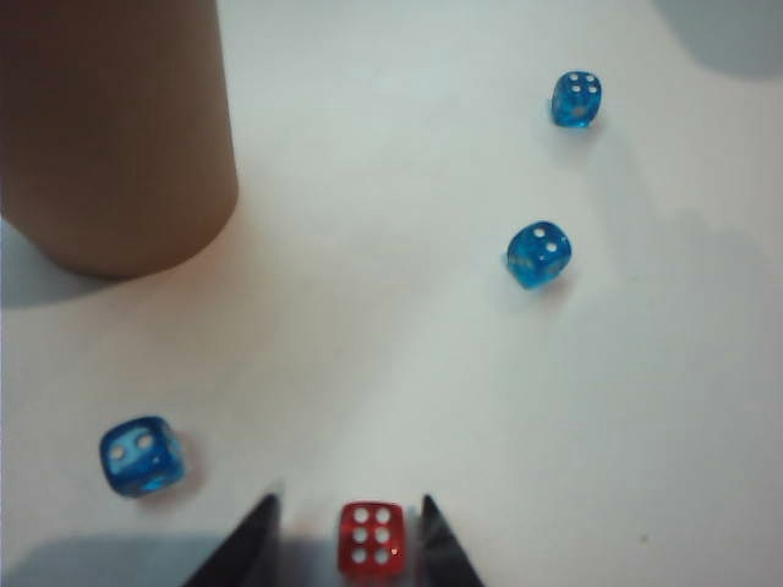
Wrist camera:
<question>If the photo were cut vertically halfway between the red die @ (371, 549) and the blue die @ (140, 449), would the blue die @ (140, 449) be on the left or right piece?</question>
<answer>Left.</answer>
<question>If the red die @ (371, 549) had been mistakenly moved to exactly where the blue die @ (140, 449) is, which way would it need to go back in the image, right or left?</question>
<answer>Right.</answer>
